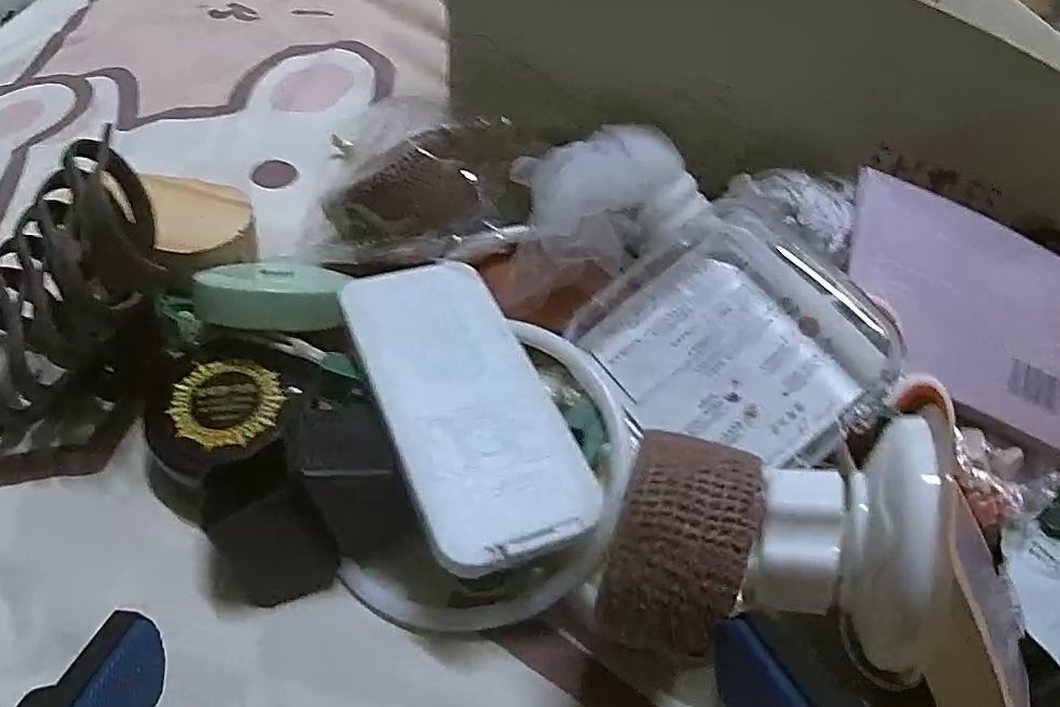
[request] Which is more compact in actual size, the white case at 501,485 or the brown bandage roll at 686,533?
A: the white case
B: the brown bandage roll
[reply] B: the brown bandage roll
[request] From the camera's view, to reach the brown bandage roll, which way must the white case at 501,485 travel horizontally?
A: left
B: right
[reply] B: right
